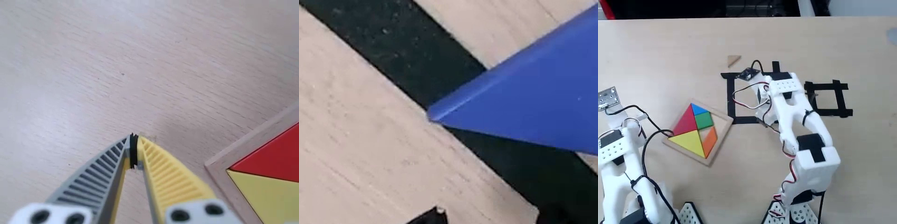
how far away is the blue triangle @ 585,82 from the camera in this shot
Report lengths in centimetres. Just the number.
11.1
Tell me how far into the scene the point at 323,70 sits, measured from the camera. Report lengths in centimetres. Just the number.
12.4
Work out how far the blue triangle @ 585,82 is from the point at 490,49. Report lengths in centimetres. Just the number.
2.3
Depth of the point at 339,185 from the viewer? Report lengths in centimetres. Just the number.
13.9
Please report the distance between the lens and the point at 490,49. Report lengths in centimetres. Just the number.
11.7
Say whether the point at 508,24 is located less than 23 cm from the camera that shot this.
yes
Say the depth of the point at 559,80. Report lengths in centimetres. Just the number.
11.2
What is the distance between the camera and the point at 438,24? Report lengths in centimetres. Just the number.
11.6
